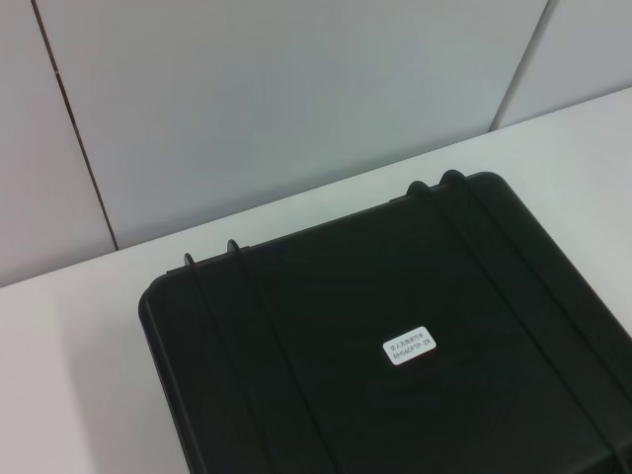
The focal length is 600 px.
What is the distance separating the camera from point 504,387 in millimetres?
334

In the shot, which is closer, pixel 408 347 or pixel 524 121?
pixel 408 347

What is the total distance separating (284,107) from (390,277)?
0.631 feet

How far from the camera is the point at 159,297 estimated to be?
36.7 centimetres

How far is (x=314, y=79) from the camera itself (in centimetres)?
48.2

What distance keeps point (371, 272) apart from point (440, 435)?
0.340 feet

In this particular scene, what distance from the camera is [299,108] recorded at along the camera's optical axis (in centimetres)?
49.9

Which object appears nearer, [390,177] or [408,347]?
[408,347]

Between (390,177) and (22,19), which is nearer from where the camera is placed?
(22,19)

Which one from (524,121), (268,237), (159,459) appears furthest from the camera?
(524,121)

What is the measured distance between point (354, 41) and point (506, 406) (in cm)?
29.3

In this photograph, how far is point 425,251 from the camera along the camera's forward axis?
38.3 centimetres

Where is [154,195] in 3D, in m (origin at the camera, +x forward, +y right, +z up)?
(0.500, -0.133, 0.041)

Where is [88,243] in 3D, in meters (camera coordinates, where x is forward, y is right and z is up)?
(0.509, -0.190, 0.001)

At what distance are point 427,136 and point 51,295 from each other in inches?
14.73

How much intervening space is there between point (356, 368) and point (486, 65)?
14.00 inches

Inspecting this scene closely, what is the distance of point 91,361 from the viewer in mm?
449

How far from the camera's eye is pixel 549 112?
671 mm

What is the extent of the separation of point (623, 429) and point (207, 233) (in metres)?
0.348

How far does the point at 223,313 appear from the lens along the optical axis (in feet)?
1.170

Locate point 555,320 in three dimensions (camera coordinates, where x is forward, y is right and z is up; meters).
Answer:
(0.356, 0.140, -0.045)

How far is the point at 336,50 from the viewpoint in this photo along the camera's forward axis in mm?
471

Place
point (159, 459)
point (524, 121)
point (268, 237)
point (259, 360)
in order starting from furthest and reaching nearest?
point (524, 121)
point (268, 237)
point (159, 459)
point (259, 360)
